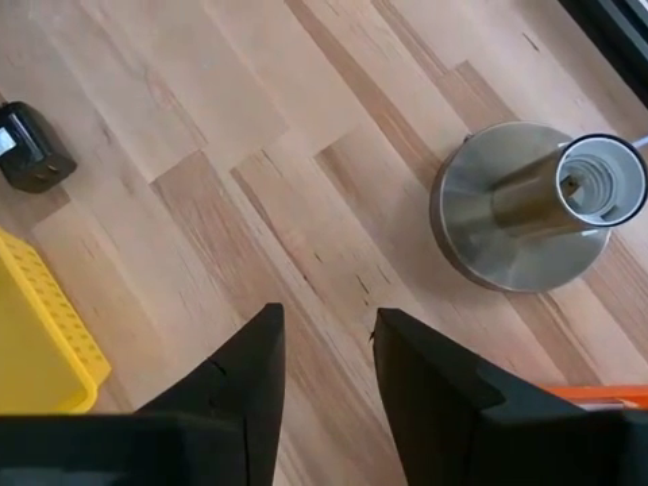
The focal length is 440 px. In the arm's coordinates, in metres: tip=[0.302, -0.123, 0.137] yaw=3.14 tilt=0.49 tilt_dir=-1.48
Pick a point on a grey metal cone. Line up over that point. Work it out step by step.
Grey metal cone: at (528, 203)
Where the gripper would land: (322, 309)
Error right in the image ≈ 0.101 m
Error up in the image ≈ 0.053 m
Image right, in the arm's axes = (cos(yaw), sin(yaw)) = (cos(3.14), sin(3.14)) = (-1.000, 0.002)
Image up, in the arm's axes = (-sin(yaw), cos(yaw)) = (-0.002, -1.000)
Move = error right · image right + error up · image up = 0.101 · (-1.000, 0.002) + 0.053 · (-0.002, -1.000) = (-0.101, -0.053) m
New position = tip + move = (0.302, -0.123) + (-0.101, -0.053) = (0.201, -0.176) m
Distance to move = √((-0.101)² + (-0.053)²) = 0.114 m
Already lined up (within 0.02 m)? 0.114 ≥ 0.02, so no
